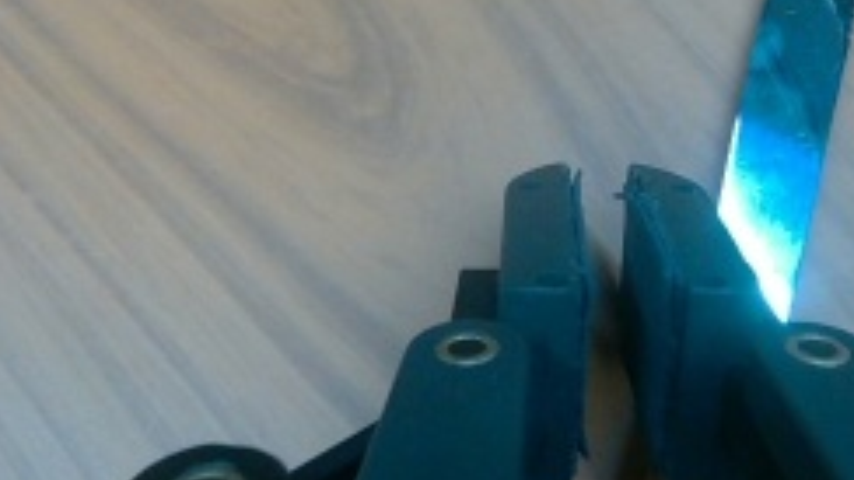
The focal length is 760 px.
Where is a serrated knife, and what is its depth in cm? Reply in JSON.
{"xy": [792, 89], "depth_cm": 12.2}
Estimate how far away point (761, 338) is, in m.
0.073
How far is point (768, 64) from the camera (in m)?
0.123
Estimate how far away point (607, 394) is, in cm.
9.3
